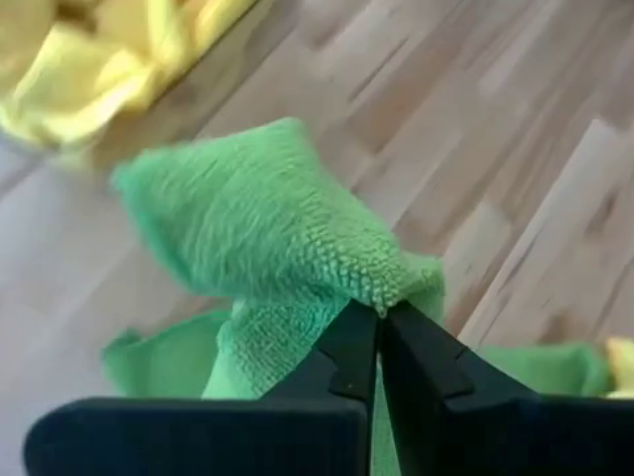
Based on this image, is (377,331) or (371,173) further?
(371,173)

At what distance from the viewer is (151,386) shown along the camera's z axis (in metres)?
0.28

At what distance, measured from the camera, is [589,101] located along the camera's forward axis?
1.256ft

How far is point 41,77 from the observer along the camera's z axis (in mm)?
222

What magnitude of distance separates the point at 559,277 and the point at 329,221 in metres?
0.30

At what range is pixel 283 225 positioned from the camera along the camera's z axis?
117mm

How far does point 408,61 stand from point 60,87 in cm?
26.6

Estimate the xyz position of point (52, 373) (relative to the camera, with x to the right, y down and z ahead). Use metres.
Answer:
(-0.169, 0.087, 0.280)

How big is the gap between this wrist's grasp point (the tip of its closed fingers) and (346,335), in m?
0.03

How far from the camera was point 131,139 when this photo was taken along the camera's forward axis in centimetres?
28.1

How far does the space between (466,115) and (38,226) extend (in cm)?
33.9

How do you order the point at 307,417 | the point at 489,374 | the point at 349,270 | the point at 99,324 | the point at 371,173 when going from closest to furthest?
the point at 307,417, the point at 489,374, the point at 349,270, the point at 99,324, the point at 371,173

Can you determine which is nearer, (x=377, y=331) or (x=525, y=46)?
(x=377, y=331)

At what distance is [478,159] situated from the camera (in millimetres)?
354

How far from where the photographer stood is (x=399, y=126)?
1.155 feet

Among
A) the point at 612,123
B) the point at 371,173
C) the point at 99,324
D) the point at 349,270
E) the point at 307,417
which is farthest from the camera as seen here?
the point at 612,123

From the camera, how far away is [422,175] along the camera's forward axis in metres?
0.34

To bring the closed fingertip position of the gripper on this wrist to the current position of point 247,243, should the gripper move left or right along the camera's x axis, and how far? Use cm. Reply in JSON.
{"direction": "left", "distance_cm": 3.5}

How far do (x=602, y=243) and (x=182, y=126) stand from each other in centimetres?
35.3

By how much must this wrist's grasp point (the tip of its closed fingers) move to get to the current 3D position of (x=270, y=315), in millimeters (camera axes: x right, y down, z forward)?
(-30, 3, 18)

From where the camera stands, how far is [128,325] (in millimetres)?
292

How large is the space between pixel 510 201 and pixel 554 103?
4.35 inches

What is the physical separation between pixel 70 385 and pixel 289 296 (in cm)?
23.2

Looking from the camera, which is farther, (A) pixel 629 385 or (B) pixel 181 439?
(A) pixel 629 385

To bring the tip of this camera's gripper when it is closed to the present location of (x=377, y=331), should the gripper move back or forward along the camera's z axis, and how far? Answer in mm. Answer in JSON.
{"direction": "back", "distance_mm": 25}

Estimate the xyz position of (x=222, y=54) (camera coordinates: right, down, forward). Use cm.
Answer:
(-7.5, -14.6, 34.6)

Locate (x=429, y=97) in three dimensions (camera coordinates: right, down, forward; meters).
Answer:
(0.097, -0.121, 0.362)
